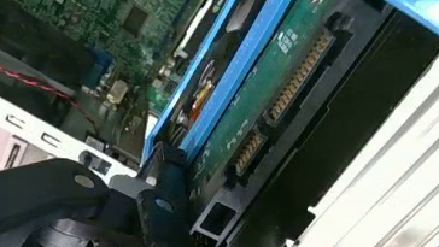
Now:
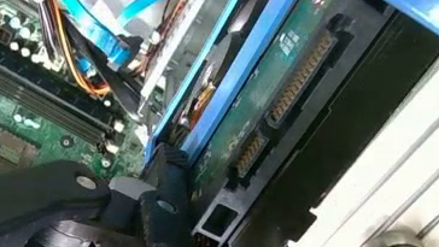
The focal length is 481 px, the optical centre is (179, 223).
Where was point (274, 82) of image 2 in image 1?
moved
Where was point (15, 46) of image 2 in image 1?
out of view
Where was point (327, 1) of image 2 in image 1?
moved
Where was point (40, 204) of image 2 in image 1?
on the gripper
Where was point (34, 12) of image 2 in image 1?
out of view
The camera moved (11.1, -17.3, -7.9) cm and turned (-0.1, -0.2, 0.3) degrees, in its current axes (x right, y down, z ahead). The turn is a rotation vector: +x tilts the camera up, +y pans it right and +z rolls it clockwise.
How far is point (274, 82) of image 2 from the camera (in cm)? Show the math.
Same point in image 1: it moved, so can't triangulate
Estimated depth ≈ 11.7 cm
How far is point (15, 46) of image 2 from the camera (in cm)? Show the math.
Same point in image 1: out of view, so can't triangulate
Estimated depth ≈ 36.4 cm
